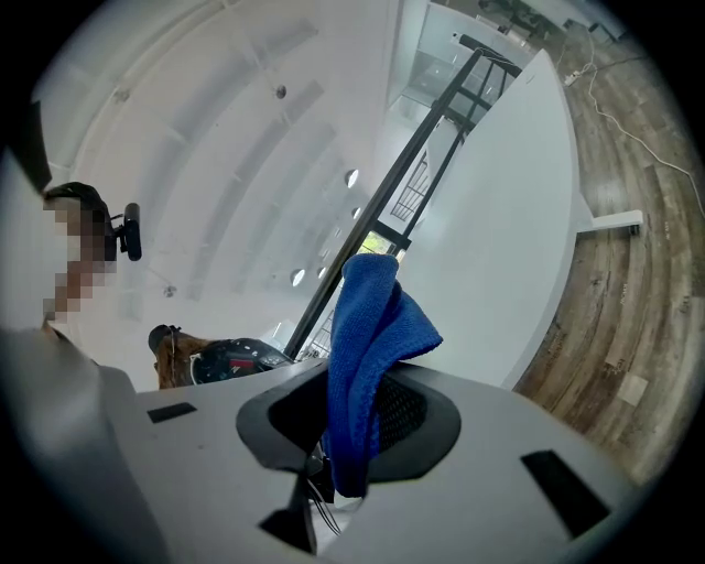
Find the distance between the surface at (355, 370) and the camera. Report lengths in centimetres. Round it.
8 centimetres.
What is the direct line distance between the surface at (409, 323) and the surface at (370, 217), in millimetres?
813 millimetres.
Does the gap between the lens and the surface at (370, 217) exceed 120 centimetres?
No.
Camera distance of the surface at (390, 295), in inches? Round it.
4 inches.
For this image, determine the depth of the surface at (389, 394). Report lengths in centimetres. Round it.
8 centimetres.
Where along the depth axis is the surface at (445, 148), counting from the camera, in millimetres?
2058 millimetres.
